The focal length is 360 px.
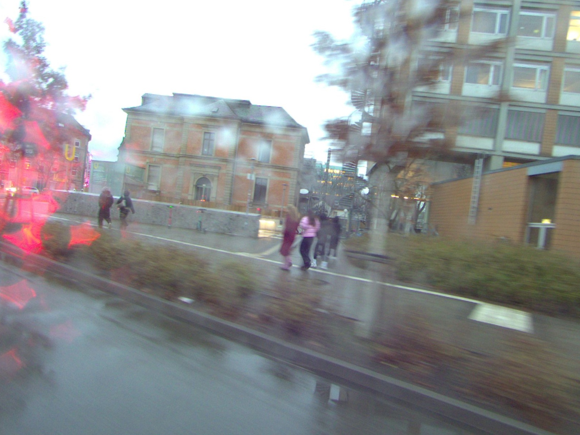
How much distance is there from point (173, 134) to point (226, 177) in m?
7.91

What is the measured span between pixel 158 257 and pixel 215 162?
112ft

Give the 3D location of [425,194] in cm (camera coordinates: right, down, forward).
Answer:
(567, -94, 1484)

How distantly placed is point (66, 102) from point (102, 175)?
22942 mm

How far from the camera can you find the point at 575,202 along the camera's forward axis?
1391cm

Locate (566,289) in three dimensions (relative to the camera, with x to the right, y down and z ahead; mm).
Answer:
(6045, 1511, 7618)

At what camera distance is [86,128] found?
1234cm

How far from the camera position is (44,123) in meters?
11.5

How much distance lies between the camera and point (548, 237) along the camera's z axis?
53.8 feet

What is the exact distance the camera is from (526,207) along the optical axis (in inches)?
649

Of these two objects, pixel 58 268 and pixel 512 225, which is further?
pixel 512 225

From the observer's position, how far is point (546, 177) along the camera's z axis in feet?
52.9

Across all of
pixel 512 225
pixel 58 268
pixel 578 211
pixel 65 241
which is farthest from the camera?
pixel 512 225

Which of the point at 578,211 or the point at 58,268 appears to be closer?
the point at 58,268

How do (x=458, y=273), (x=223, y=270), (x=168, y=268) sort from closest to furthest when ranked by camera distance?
(x=168, y=268)
(x=223, y=270)
(x=458, y=273)

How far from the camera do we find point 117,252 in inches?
286

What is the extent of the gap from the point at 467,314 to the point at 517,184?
13.3 metres

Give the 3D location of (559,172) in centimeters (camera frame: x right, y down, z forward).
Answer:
(1140, -182, 1490)

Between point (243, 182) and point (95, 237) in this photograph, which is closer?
point (95, 237)

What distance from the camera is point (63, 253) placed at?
8104 millimetres

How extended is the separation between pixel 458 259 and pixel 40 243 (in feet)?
34.2

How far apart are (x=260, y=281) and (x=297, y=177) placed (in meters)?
33.4

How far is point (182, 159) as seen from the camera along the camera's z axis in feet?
130
